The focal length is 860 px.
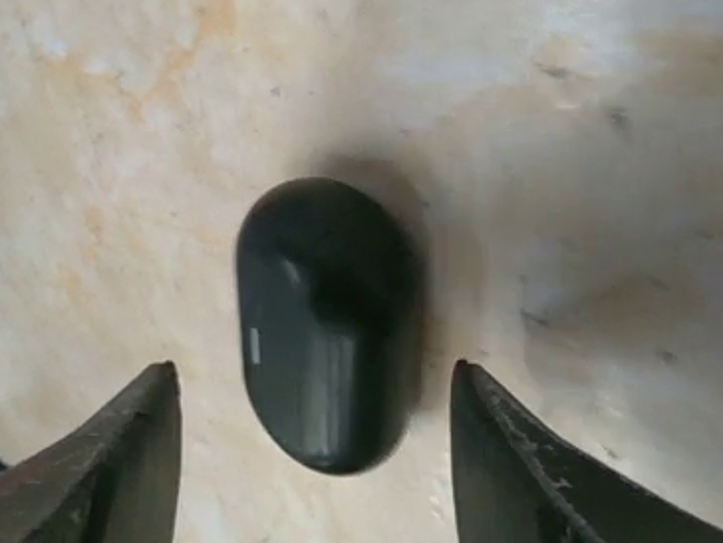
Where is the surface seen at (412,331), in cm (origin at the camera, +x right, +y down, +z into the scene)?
(0.9, 1.1, 15.8)

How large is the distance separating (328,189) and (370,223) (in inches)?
0.40

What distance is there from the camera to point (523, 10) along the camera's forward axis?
120 mm

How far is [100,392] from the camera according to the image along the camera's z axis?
0.327 m

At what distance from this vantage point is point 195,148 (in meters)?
0.199

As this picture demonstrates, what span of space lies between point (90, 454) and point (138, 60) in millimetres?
124

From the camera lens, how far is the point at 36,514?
0.272 ft

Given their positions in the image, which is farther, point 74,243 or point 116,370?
point 116,370

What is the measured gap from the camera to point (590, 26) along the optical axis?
114mm

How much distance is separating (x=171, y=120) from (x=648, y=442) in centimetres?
12.6

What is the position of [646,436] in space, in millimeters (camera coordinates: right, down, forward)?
(46, 27, 140)

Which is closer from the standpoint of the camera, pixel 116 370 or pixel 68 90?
pixel 68 90

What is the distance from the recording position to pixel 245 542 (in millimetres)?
288

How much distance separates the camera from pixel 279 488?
0.821 ft

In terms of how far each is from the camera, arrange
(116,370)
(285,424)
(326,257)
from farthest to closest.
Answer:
(116,370)
(285,424)
(326,257)

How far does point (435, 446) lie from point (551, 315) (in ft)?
0.175

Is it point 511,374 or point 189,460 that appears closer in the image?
point 511,374

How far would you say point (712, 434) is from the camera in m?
0.130

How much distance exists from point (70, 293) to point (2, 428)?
0.706ft

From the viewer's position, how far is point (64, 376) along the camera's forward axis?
0.352m

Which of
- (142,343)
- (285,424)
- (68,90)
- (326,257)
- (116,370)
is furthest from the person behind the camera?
(116,370)

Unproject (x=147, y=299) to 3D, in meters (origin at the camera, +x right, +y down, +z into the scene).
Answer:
(-0.064, 0.008, 0.256)
